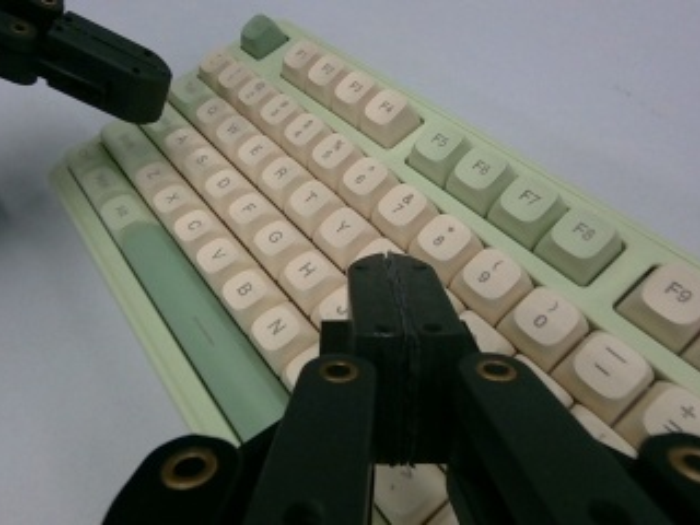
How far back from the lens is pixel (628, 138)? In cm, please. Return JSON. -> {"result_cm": 20.3}
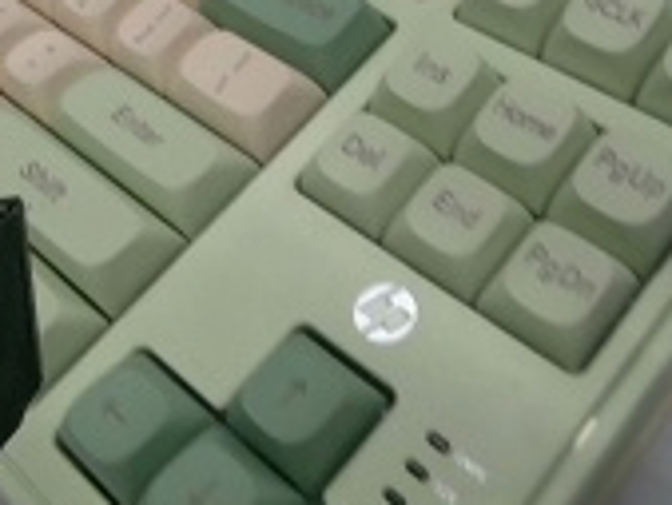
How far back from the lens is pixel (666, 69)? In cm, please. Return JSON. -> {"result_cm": 13.8}
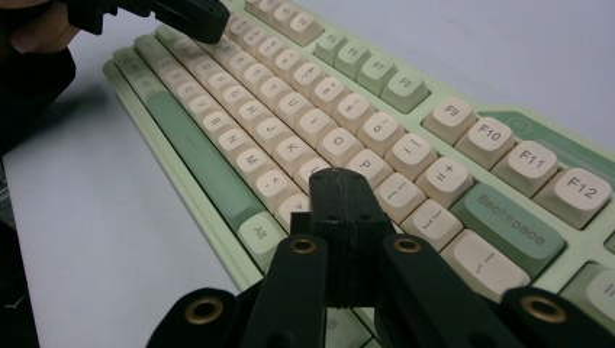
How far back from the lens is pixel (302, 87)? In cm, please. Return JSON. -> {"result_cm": 18.0}
